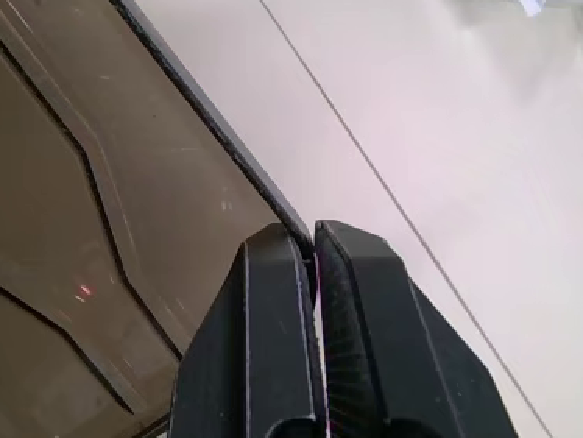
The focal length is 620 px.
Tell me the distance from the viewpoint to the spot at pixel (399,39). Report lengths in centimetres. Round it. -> 30 centimetres
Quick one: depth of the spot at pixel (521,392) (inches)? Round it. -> 10 inches
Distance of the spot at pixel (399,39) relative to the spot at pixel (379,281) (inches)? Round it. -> 10 inches
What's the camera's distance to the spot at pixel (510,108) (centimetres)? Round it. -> 34 centimetres
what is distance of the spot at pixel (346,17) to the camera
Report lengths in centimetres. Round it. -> 28 centimetres
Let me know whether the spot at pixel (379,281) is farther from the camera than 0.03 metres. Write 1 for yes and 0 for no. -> 1
